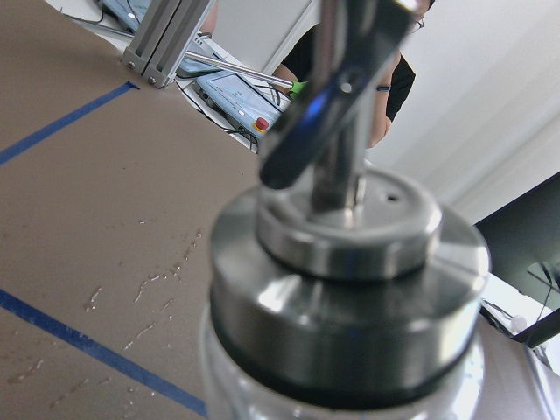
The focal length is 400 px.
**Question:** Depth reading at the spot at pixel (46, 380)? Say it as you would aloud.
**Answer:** nine inches

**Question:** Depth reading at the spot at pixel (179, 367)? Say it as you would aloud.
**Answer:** twelve inches

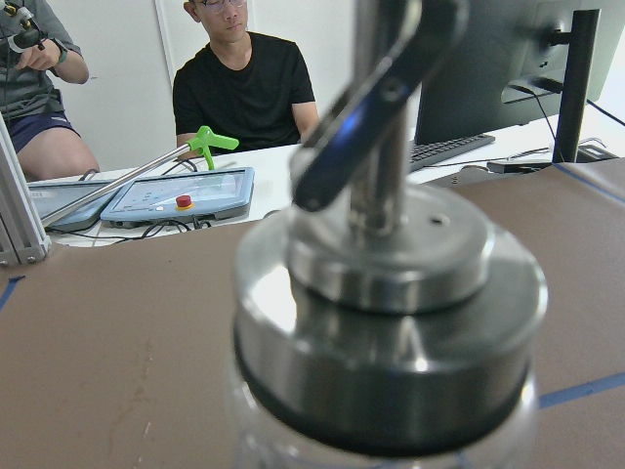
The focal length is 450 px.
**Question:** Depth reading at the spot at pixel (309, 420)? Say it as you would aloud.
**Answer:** seven inches

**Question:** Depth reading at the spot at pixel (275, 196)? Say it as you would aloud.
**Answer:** thirty-nine inches

